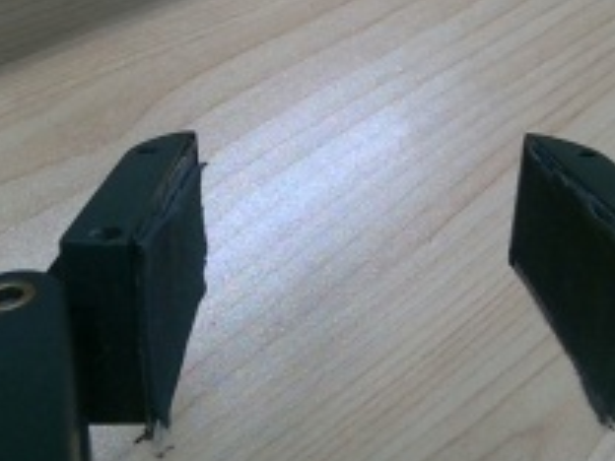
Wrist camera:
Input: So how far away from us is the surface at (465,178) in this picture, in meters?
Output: That's 0.187 meters.
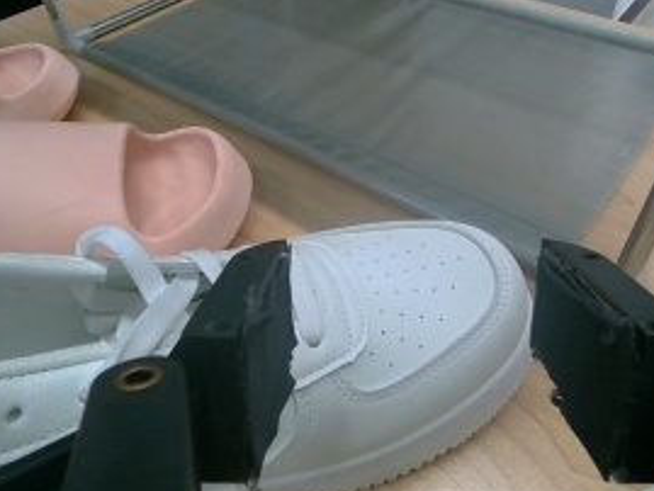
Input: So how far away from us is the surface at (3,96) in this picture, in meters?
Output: That's 0.370 meters.
